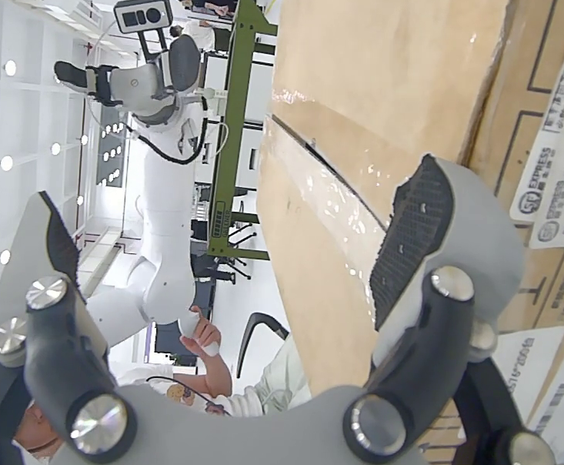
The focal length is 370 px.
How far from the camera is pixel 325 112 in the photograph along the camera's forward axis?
0.20 metres

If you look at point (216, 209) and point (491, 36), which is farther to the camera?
point (216, 209)

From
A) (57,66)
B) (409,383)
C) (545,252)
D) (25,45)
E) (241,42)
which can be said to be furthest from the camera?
(25,45)

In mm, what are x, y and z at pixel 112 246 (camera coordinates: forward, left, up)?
(6316, 2984, -257)

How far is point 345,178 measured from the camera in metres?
0.17

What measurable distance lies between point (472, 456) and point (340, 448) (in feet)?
0.11

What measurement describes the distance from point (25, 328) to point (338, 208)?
139 mm

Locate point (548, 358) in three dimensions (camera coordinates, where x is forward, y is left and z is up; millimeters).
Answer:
(133, -91, -43)

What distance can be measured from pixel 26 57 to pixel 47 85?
1.935 feet

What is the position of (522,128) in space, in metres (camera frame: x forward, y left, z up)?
(0.095, -0.063, 0.027)

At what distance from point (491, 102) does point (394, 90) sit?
0.156 feet

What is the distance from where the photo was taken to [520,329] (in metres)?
0.12

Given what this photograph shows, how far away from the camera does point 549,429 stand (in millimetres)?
154

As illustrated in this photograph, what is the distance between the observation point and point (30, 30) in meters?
4.70

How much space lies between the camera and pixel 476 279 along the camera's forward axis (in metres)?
0.08

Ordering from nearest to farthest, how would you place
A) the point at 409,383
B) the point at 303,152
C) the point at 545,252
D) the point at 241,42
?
the point at 409,383 → the point at 545,252 → the point at 303,152 → the point at 241,42

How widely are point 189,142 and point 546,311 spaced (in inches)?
18.20

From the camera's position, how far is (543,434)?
0.507 ft

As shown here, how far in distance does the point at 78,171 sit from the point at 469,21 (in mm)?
7360

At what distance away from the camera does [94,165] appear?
6.22 m

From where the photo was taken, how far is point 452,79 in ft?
0.31

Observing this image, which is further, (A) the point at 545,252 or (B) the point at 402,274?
(A) the point at 545,252
